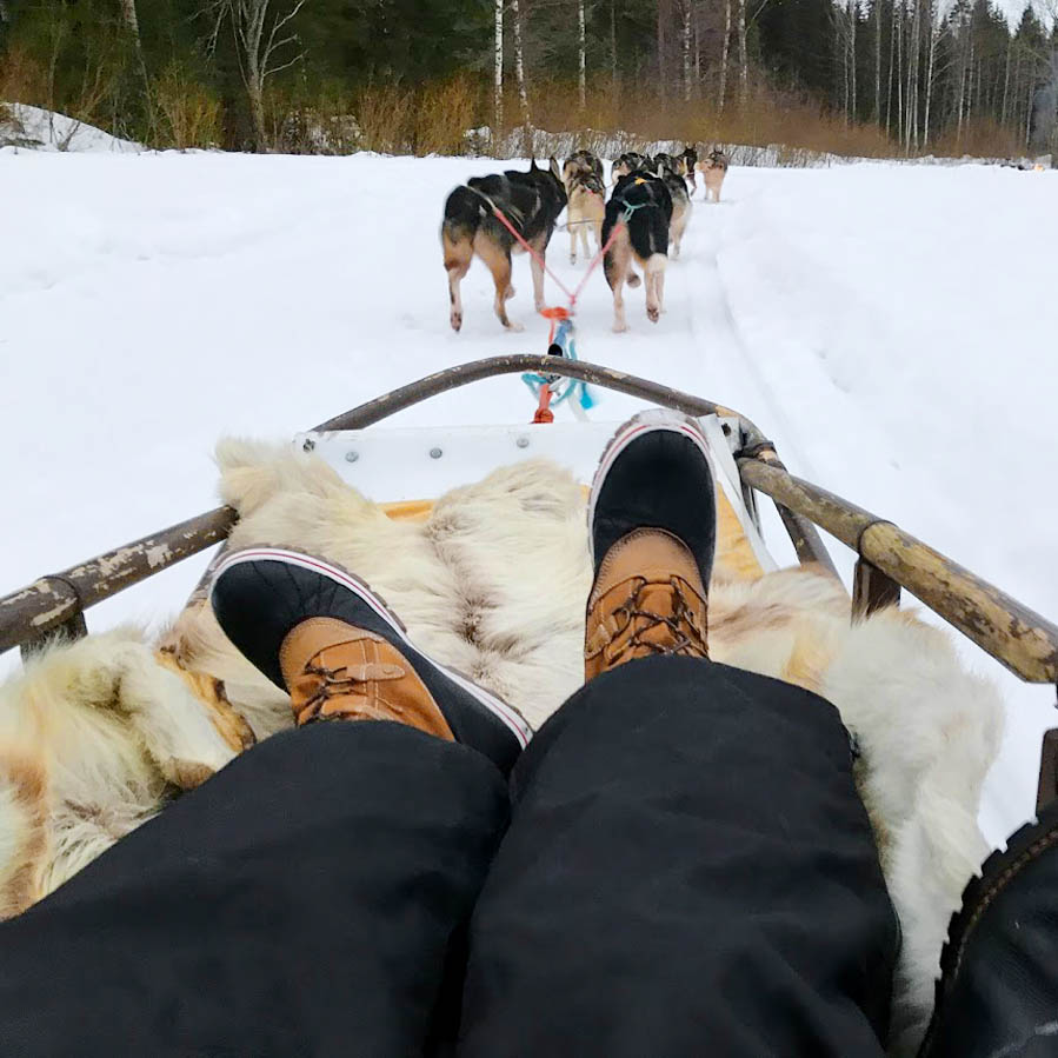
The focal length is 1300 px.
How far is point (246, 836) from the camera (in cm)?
87.4
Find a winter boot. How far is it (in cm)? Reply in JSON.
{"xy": [351, 653], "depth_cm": 100.5}
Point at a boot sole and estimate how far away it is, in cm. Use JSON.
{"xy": [388, 620], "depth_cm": 104.1}
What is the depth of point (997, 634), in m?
0.934
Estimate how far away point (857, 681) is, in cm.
93.7
